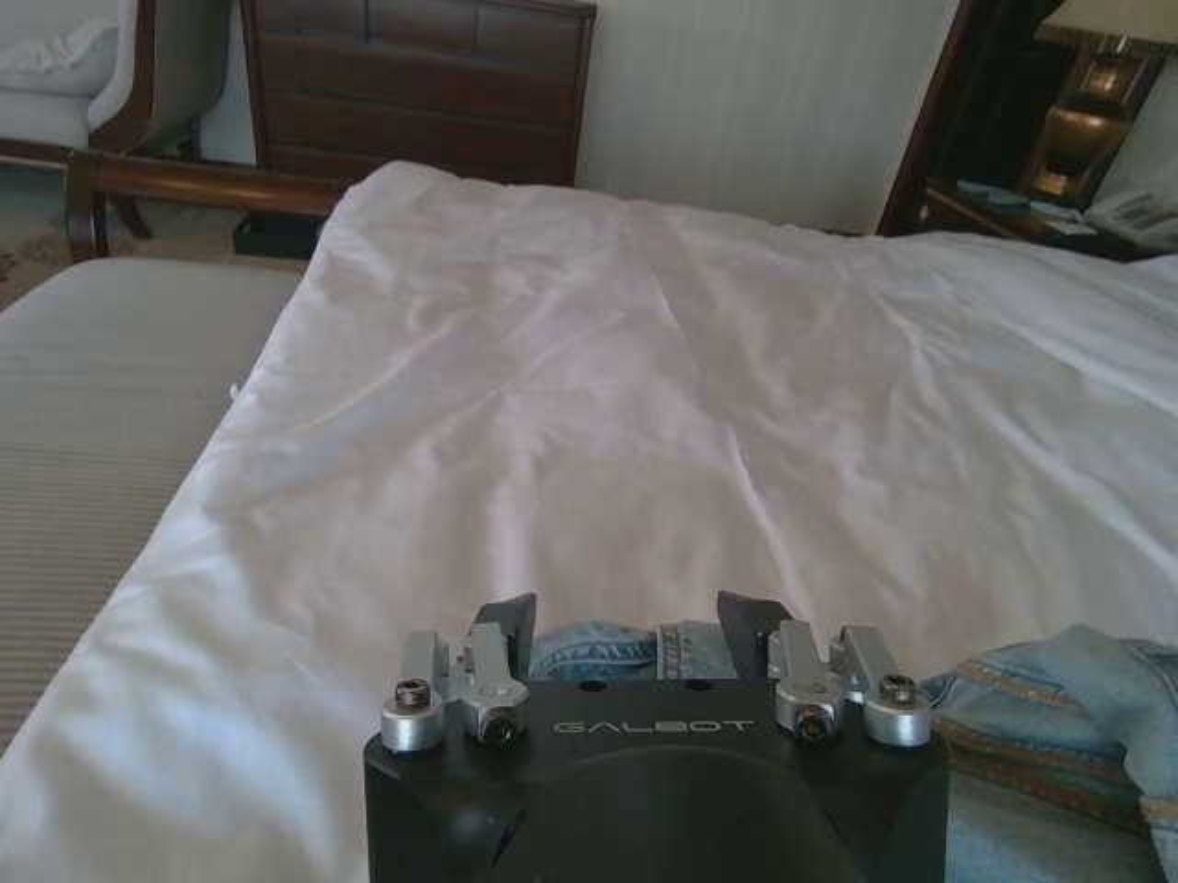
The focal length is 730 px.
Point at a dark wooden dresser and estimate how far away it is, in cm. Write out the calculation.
Position in the image: (468, 87)
Opposite edges: (251, 92), (584, 92)
Apparent size = 584 - 251 = 333 px
Physical size ≈ 117.0 cm
Distance = focal length × physical size / apparent size = 730 × 117.0 / 333 = 256.5 cm
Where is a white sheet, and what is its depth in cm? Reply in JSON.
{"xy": [595, 403], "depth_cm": 68.7}
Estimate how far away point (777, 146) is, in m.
3.366
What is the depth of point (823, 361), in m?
0.879
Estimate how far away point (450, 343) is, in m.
0.757
